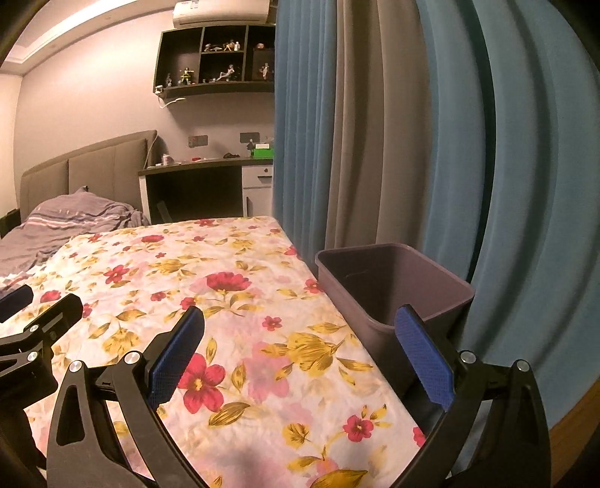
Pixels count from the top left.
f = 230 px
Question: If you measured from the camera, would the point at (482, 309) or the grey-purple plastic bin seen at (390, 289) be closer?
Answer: point at (482, 309)

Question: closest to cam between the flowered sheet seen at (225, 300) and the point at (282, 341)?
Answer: point at (282, 341)

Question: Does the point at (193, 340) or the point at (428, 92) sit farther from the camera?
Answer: point at (428, 92)

